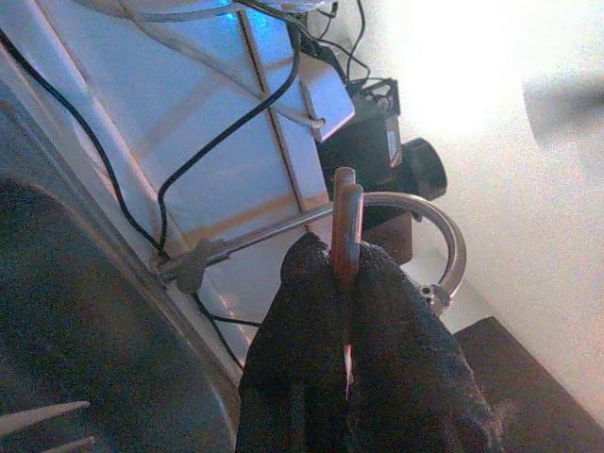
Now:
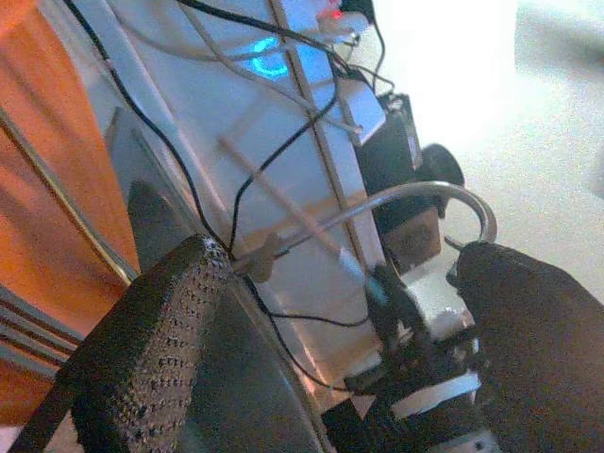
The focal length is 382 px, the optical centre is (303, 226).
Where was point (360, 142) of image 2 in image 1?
[322, 138]
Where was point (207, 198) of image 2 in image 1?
[132, 183]
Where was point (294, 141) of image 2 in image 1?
[243, 128]
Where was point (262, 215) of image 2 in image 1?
[203, 210]
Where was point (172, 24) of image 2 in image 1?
out of view
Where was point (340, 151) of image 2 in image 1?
[298, 145]
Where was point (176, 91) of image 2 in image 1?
[89, 53]
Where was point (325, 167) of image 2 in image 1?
[279, 162]
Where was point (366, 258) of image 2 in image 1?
hidden
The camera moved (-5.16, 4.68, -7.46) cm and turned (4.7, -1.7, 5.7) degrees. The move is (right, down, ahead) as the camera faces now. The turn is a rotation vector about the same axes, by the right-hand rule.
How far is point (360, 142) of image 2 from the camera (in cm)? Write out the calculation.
Same point in image 1: (322, 138)
Lens distortion: small
Without the rotation = (322, 138) rotated by (-4.7, 1.7, -5.7) degrees = (326, 168)
Disparity in x = 326 − 360 = -34 px
Pixels from centre = 326 − 303 = 23 px
Depth = (focal length × move right − pixels from centre × move ahead) ÷ disparity = (382 × (-5.16) − 23 × (-7.46)) ÷ (-34) = (-1971.12 − (-171.58)) ÷ (-34) = -1799.54 ÷ (-34) = 52.9 cm
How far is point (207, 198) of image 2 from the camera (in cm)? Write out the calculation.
Same point in image 1: (132, 183)
Lens distortion: small
Without the rotation = (132, 183) rotated by (-4.7, 1.7, -5.7) degrees = (144, 231)
Disparity in x = 144 − 207 = -63 px
Pixels from centre = 144 − 303 = -159 px
Depth = (focal length × move right − pixels from centre × move ahead) ÷ disparity = (382 × (-5.16) − (-159) × (-7.46)) ÷ (-63) = (-1971.12 − 1186.14) ÷ (-63) = -3157.26 ÷ (-63) = 50.1 cm
